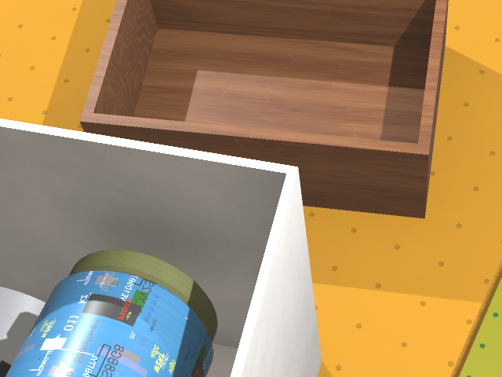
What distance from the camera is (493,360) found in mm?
1414

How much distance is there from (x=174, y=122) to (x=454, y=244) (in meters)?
0.19

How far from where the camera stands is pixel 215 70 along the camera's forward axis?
80.2cm

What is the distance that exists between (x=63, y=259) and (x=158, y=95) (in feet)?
0.63

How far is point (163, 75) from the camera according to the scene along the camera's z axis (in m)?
0.81

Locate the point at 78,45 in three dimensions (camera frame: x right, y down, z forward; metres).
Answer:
(-0.127, -0.105, 0.830)

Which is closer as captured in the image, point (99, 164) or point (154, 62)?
point (99, 164)

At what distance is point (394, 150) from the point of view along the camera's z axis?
0.67 metres

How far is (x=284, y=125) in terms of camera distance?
772 mm

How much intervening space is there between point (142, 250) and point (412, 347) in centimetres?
18.6

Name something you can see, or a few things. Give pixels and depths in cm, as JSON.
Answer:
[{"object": "jar", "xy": [121, 322], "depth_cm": 51.9}]

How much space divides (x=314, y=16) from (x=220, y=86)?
82 mm

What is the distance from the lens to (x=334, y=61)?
795 mm

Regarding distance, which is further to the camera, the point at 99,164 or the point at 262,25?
the point at 262,25

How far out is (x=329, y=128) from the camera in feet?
2.52

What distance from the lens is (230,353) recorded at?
68.9 centimetres

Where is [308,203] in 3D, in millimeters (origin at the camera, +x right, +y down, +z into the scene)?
(38, 10, 737)

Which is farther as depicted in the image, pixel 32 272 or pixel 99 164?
pixel 32 272
